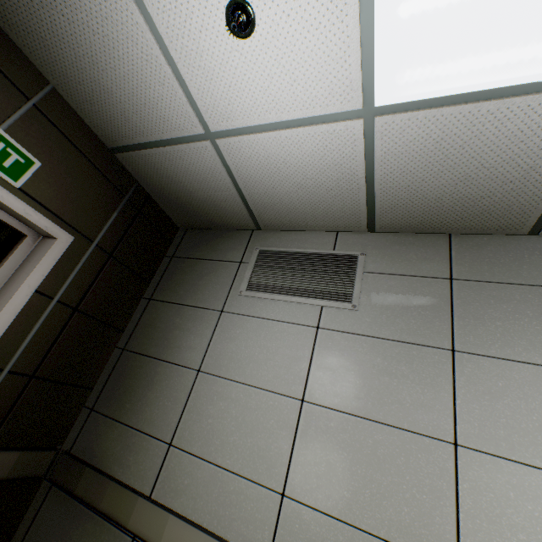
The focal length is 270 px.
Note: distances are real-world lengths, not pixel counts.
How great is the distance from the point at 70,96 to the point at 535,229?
321 cm

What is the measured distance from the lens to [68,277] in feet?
6.57

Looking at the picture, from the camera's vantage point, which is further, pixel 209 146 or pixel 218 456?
pixel 209 146

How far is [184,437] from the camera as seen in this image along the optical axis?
1.82m

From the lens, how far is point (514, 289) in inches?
65.7

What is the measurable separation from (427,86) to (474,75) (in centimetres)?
18

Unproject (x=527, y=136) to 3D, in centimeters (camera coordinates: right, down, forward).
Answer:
(123, -65, 130)

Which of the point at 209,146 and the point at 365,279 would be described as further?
the point at 365,279

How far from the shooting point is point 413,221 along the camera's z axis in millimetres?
1965

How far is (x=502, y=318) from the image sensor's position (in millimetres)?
1606

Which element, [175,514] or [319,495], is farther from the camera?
[175,514]

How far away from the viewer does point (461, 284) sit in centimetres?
178

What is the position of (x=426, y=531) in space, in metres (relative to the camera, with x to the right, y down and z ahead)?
(0.72, 1.21, 1.26)

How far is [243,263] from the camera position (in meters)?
2.46

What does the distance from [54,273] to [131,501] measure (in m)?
1.58

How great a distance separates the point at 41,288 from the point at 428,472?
2.57m

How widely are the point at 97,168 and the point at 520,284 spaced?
308 centimetres

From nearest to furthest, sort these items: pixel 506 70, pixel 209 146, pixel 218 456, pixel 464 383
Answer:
pixel 506 70 < pixel 464 383 < pixel 218 456 < pixel 209 146

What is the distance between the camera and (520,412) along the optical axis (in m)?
1.37

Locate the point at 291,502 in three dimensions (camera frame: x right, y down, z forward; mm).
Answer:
(112, 1249, 1462)

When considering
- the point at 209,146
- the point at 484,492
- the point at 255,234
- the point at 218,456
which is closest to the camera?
the point at 484,492

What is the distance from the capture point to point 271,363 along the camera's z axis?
1.90 m

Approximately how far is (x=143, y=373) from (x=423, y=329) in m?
2.09
